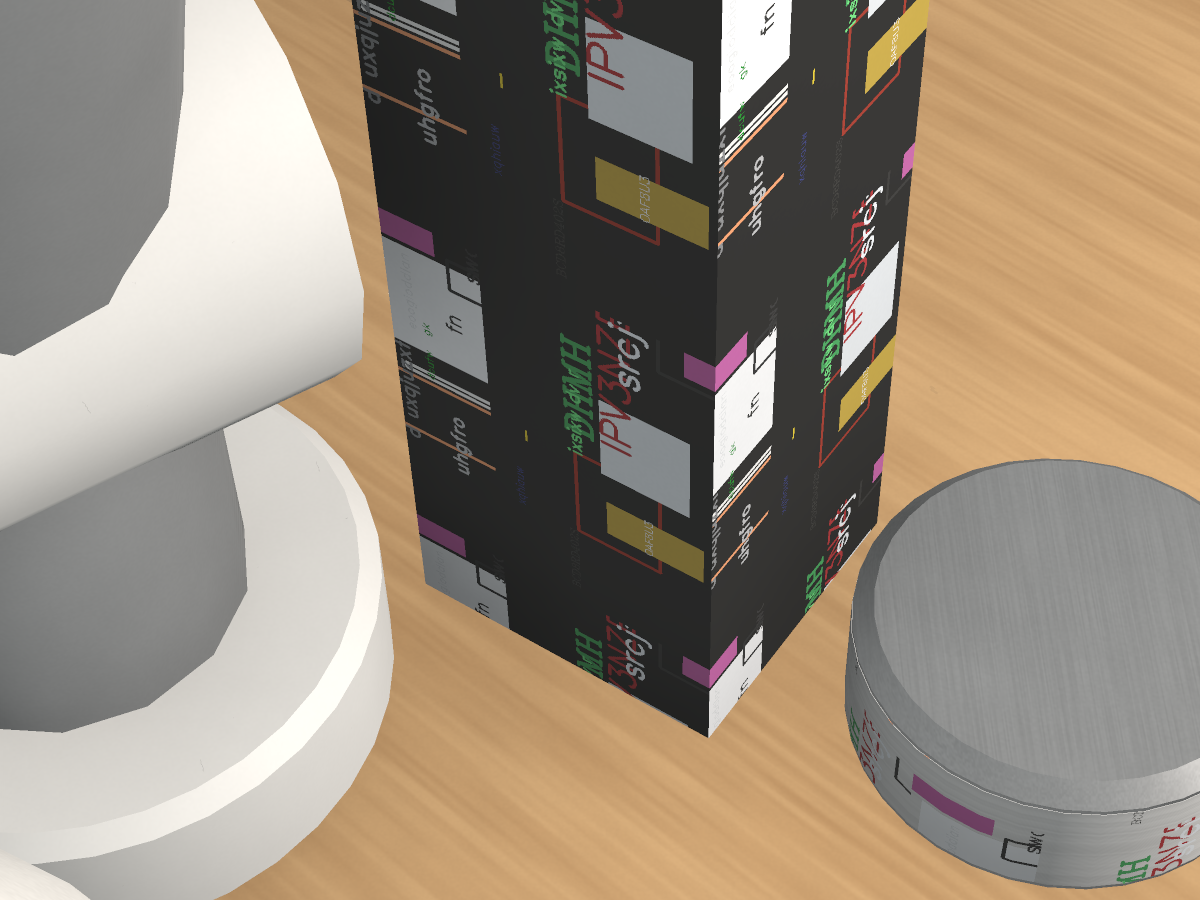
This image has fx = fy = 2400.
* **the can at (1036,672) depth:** 45.1 cm.
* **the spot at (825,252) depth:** 42.3 cm.
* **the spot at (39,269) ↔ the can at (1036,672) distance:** 20.6 cm.
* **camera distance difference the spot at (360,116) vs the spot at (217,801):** 17.3 cm.
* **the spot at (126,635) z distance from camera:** 43.4 cm.
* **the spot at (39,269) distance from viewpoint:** 34.5 cm.
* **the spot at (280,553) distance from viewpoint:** 47.5 cm.
